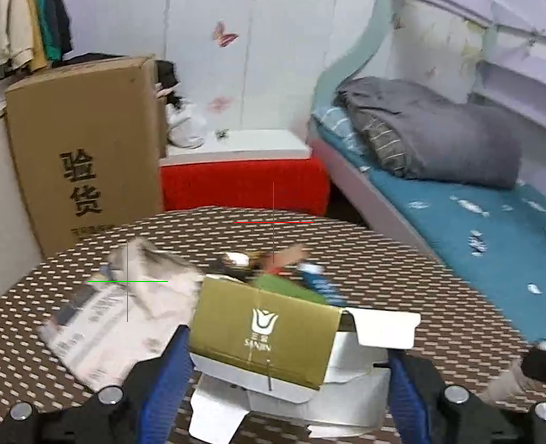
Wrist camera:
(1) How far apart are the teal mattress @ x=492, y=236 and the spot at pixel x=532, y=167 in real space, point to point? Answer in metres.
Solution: About 1.02 m.
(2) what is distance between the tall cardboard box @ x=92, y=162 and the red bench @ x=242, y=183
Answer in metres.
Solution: About 0.70 m.
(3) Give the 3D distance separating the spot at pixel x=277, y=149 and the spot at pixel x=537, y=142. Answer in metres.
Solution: About 1.55 m.
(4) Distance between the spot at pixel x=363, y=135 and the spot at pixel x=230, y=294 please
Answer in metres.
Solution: About 1.37 m.
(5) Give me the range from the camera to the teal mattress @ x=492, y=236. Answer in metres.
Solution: About 0.97 m.
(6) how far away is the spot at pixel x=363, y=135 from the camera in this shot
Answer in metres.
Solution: About 1.36 m.
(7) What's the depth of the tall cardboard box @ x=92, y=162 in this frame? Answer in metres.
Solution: About 0.85 m.
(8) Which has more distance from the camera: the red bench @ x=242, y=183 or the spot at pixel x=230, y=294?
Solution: The red bench @ x=242, y=183.
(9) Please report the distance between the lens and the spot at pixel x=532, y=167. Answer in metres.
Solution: About 1.50 m.
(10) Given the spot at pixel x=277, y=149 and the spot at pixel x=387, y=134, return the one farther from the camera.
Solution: The spot at pixel x=277, y=149.
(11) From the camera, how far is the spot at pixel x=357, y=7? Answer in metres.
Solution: About 1.42 m.
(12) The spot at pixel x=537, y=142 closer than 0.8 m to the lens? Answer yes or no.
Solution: No.
